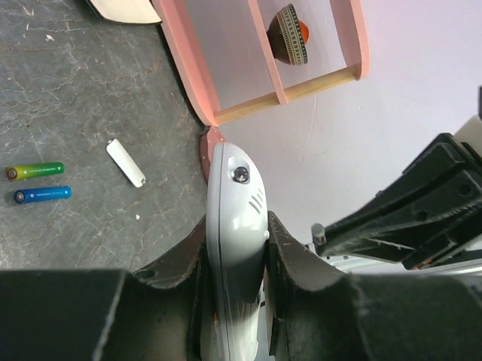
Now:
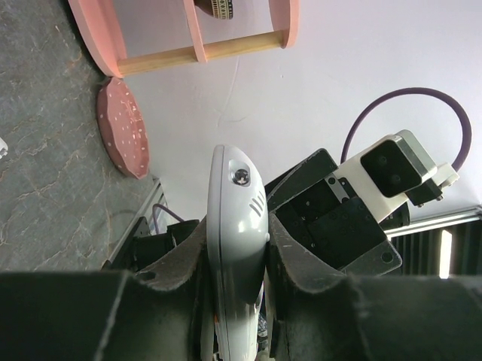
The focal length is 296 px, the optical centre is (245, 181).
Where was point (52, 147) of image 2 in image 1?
[170, 180]
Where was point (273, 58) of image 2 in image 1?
[350, 91]
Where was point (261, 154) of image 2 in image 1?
[347, 184]
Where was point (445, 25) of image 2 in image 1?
out of view
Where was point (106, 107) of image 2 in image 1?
[207, 150]
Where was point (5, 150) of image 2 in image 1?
[144, 180]
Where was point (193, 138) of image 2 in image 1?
[279, 174]
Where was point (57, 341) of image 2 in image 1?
on the gripper
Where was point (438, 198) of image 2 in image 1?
out of view
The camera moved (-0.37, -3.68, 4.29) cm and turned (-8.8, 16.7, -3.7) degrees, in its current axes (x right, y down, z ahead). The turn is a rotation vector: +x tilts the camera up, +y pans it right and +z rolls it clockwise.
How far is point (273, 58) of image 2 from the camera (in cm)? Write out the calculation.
Match in image 1: (350, 91)
Lens distortion: small
Corrected for the turn = (350, 91) rotated by (8.8, -16.7, 3.7) degrees = (270, 50)
Parallax in y = 50 − 58 = -8 px, too small to triangulate
Depth ≈ 71.0 cm
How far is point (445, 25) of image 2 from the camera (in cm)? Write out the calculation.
Match in image 1: out of view, so can't triangulate
Depth ≈ 70.8 cm
